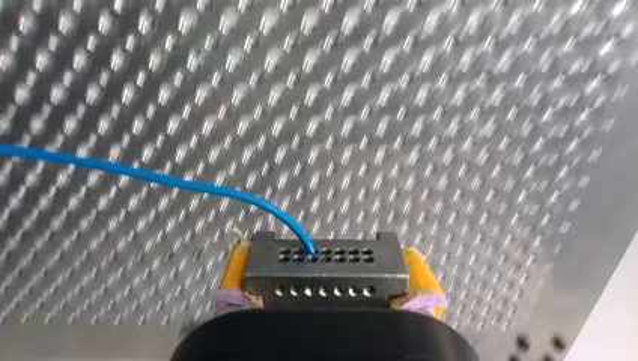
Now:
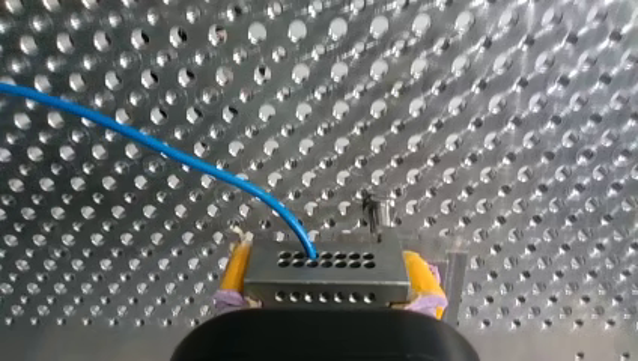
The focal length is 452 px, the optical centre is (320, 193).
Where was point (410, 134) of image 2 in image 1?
[281, 197]
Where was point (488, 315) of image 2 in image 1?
hidden
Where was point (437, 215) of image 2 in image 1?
hidden
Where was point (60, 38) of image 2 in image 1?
out of view
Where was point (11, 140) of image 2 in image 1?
out of view
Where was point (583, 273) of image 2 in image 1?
hidden
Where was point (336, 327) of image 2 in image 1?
on the gripper
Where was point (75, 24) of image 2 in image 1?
out of view
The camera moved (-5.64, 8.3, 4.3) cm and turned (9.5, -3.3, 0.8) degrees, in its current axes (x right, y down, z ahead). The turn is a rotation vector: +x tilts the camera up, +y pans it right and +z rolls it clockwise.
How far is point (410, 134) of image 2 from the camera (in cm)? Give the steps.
In image 1: (281, 197)
Lens distortion: small
Corrected for the turn = (281, 197) rotated by (-9.5, 3.3, -0.8) degrees = (307, 273)
Disparity in y = 273 − 134 = 139 px
Pixels from centre = 273 − 193 = 80 px
Depth = (focal length × move down − pixels from centre × move ahead) / disparity = (452 × 8.3 − 80 × 4.3) / 139 = (3751.6 − 344) / 139 = 3407.6 / 139 = 24.5 cm
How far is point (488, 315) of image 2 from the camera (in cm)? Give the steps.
In image 1: hidden, so can't triangulate
Depth by eye ≈ 30.0 cm
